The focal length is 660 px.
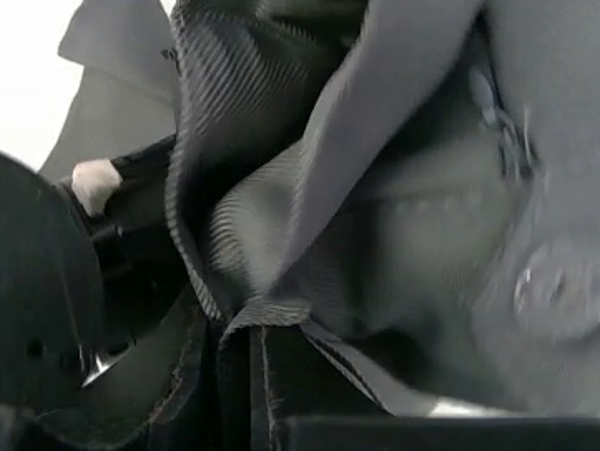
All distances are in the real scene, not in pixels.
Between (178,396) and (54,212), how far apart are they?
36 millimetres

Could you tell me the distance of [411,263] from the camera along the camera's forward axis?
0.161 m

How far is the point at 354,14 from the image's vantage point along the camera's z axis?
0.129m

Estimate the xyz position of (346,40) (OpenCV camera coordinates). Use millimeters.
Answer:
(9, -38, 134)

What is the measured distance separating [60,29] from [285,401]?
0.320m

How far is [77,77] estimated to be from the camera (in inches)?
13.72

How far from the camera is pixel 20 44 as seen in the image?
1.177 feet

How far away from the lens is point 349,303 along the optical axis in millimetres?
159

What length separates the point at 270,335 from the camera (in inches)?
4.24

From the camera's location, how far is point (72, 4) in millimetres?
341

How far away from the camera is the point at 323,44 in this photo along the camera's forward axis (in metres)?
0.133

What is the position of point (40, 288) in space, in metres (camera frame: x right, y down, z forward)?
(-0.039, 0.009, 0.097)

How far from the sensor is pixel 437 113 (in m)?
0.162

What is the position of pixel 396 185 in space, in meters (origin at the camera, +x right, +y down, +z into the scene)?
(0.023, -0.010, 0.161)
